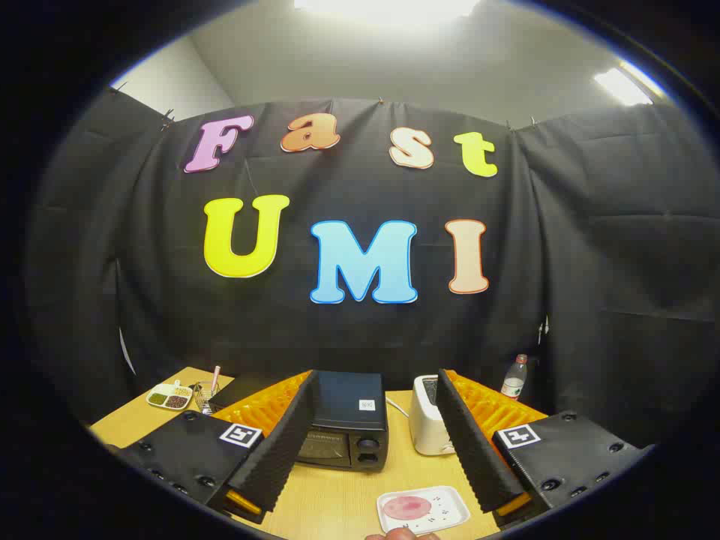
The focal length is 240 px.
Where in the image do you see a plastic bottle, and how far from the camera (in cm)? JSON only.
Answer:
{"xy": [514, 377], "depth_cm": 49.1}

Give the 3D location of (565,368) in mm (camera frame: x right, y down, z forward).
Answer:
(717, 407, 546)

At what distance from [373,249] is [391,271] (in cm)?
10.3

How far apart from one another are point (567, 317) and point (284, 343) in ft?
3.262

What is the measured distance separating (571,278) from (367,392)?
0.814 metres

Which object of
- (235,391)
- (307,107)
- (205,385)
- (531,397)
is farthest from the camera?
(307,107)

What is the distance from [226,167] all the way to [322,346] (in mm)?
810

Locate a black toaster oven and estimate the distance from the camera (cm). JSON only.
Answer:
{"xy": [347, 421], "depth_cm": 32.6}

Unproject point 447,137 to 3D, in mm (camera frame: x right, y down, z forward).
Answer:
(370, -686, 872)

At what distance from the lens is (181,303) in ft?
2.185

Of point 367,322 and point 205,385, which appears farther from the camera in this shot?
point 367,322

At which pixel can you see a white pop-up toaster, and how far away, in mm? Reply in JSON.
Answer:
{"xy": [427, 424], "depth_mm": 362}

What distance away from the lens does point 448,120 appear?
35.02 inches

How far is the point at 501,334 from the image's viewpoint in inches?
31.11

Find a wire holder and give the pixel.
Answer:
(205, 395)

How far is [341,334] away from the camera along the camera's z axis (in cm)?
75.7

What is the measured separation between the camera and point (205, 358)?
67.2cm

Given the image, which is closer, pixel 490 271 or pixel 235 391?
pixel 235 391

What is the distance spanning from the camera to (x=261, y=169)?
0.745m

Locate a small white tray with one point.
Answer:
(424, 508)

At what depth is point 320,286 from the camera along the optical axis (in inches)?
29.87

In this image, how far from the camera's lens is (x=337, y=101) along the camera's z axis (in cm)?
81.6

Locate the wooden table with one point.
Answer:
[341, 499]
